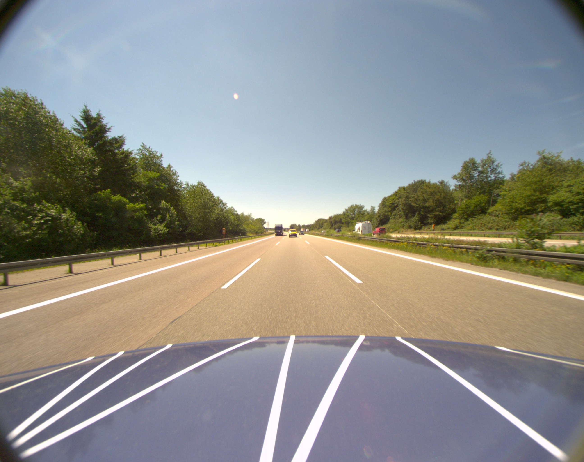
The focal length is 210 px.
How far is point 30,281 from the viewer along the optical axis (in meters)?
8.07

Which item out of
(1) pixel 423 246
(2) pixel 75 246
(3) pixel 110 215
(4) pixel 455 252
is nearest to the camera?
(4) pixel 455 252

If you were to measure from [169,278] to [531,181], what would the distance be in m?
41.8

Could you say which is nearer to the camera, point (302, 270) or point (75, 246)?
point (302, 270)

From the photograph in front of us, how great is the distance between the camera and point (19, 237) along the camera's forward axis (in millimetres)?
10735

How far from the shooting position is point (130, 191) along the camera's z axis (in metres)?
23.9

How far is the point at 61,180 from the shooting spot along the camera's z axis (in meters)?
15.6

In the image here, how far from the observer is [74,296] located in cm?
591

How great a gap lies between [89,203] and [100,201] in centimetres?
176

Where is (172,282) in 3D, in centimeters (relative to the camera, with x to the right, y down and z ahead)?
(-420, 171, 716)

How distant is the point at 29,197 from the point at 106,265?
6.45 metres

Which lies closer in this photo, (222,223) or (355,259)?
(355,259)

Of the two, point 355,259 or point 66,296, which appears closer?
point 66,296

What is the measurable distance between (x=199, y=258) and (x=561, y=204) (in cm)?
3849

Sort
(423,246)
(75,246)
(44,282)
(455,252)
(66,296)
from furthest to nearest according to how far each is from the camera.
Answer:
(75,246), (423,246), (455,252), (44,282), (66,296)

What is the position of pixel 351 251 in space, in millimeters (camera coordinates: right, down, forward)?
(4198, 1313, 14716)

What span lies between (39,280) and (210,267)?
625cm

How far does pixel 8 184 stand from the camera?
1175 centimetres

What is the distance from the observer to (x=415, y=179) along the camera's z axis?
5234 centimetres

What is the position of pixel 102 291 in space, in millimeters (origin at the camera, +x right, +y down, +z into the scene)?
(-6114, 1846, 6567)

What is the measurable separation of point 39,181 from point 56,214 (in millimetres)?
3217

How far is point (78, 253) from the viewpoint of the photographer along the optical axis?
14945 millimetres

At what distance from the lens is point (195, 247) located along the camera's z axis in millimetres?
22835
